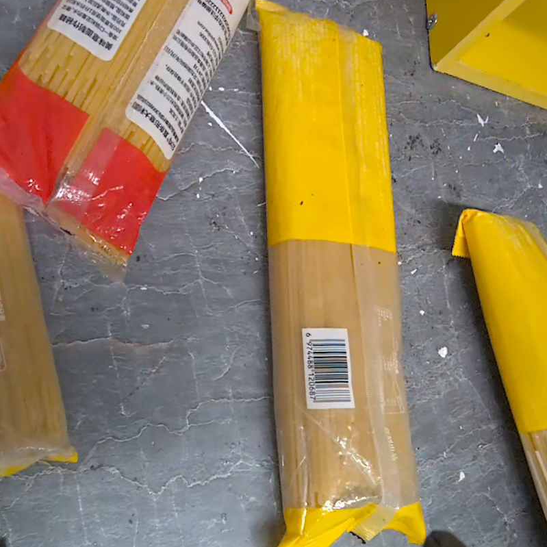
To reach the red-ended pack, the outer yellow bag at (335,282) would have to move horizontally in the image, toward the left.
In this shot, the vertical image direction of the red-ended pack with respect to the outer yellow bag at (335,282) is up.
